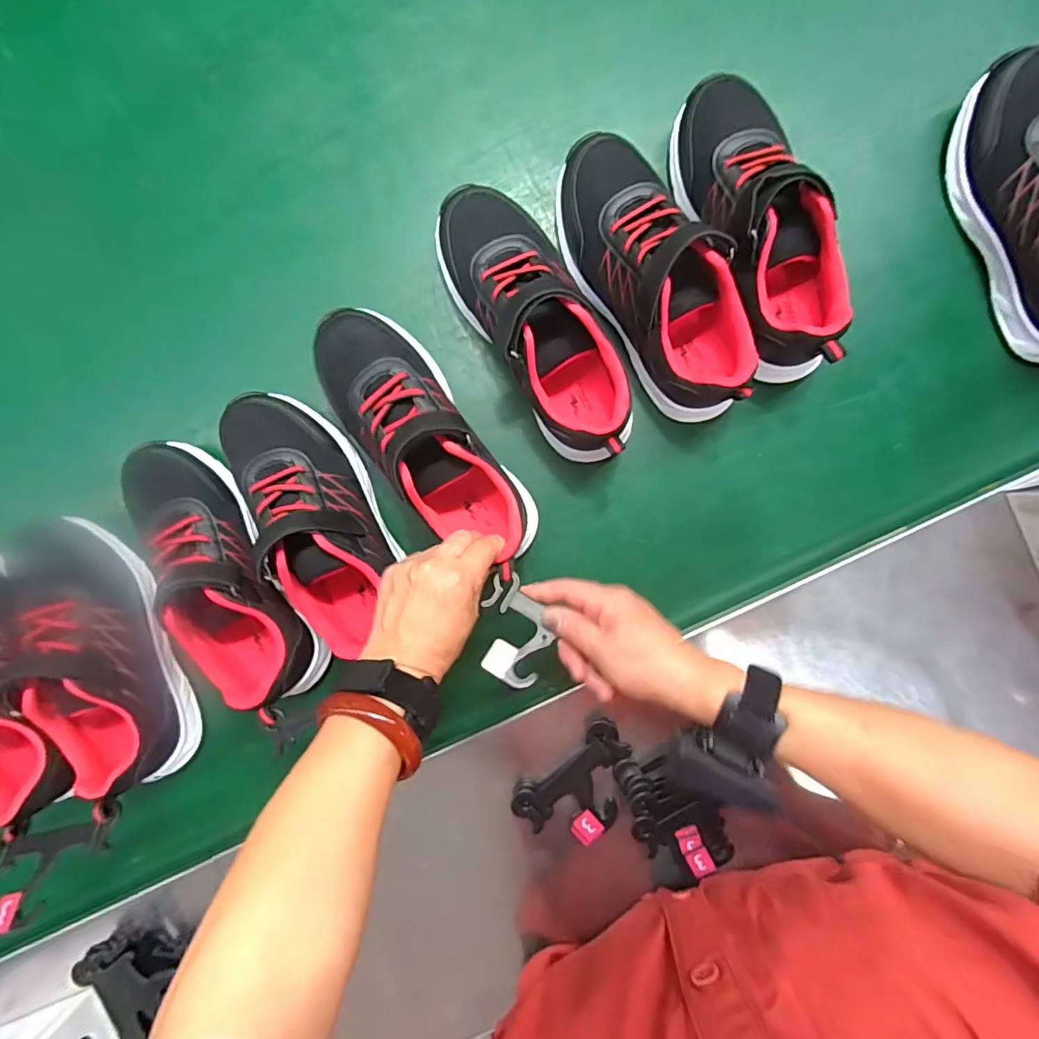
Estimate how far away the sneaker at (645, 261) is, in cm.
42.4
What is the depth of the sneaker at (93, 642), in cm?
43.8
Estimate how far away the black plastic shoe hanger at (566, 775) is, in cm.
44.5
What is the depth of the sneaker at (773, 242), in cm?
41.8
